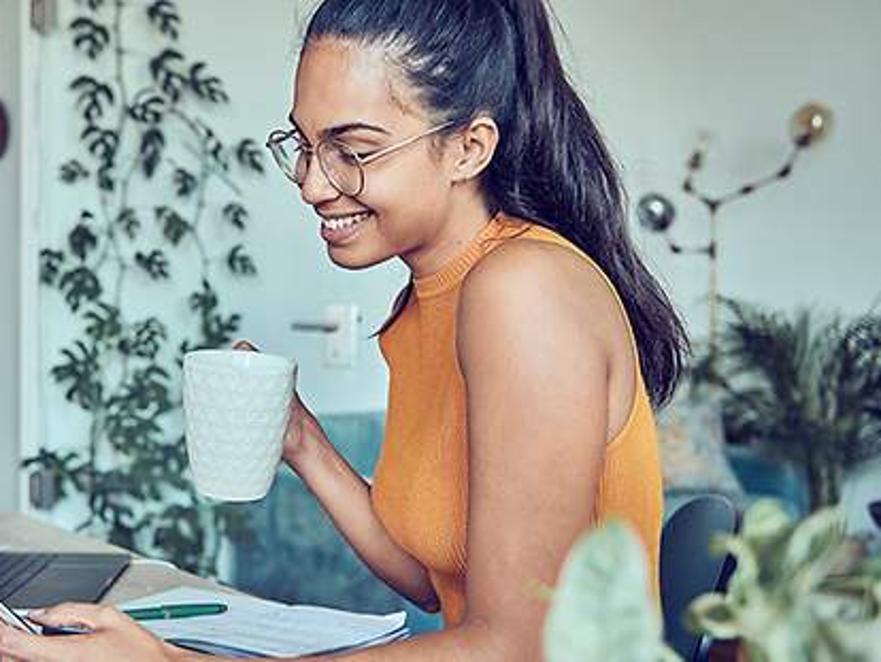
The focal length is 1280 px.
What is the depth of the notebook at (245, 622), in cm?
116.9
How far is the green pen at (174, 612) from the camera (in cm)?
122.9
